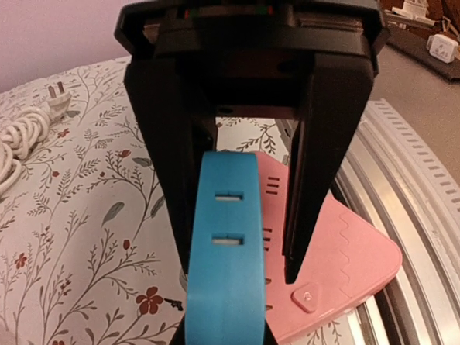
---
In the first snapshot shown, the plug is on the left.
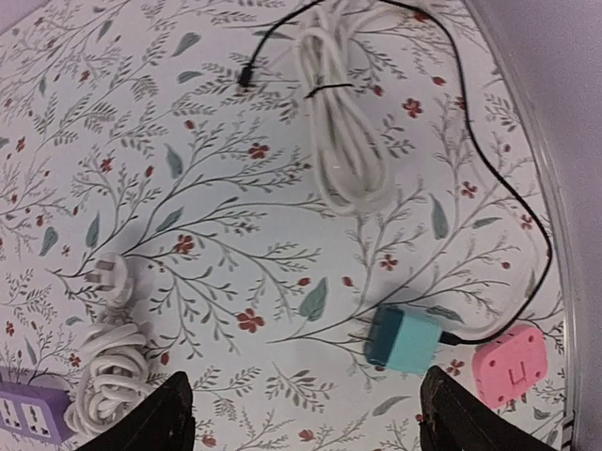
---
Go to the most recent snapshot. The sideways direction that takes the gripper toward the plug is right.
